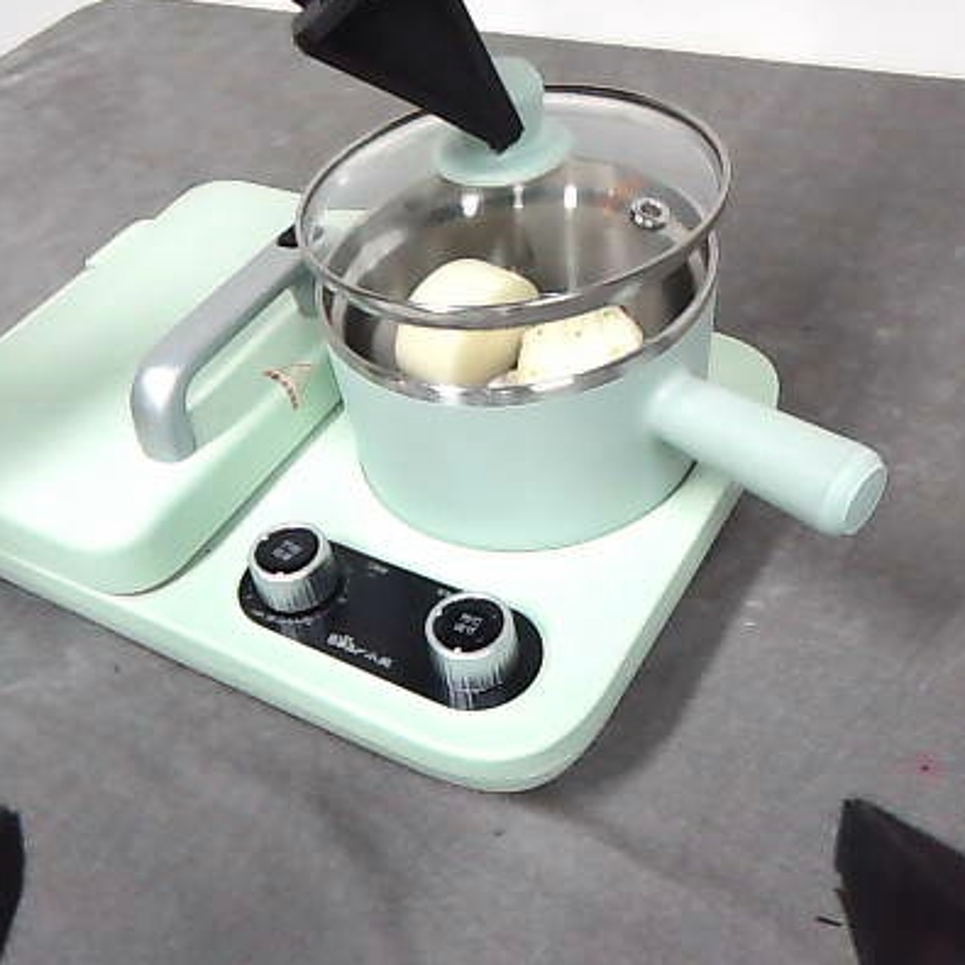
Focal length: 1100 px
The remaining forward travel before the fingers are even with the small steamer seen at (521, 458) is 11.5 inches.
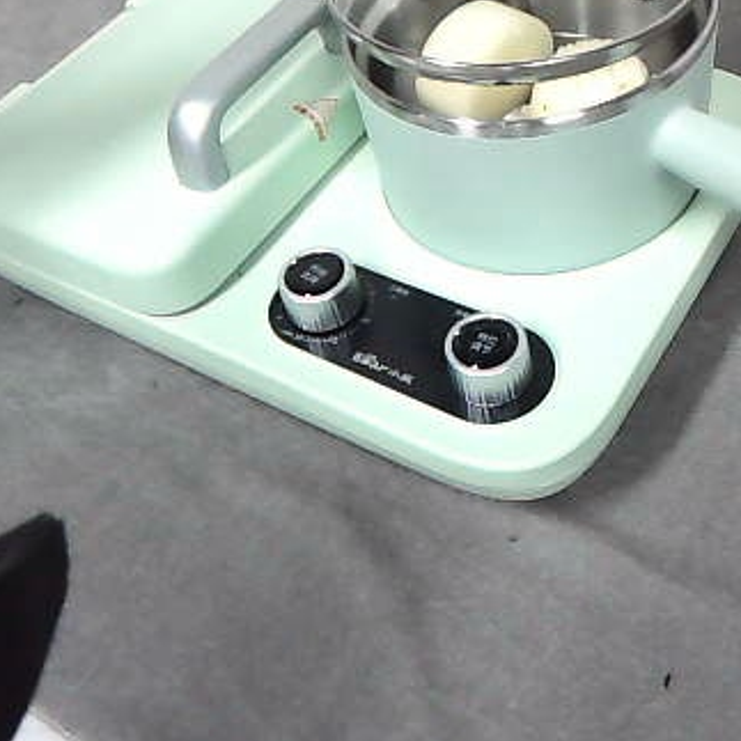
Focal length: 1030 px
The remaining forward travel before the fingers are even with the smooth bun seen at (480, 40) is 13.1 inches.
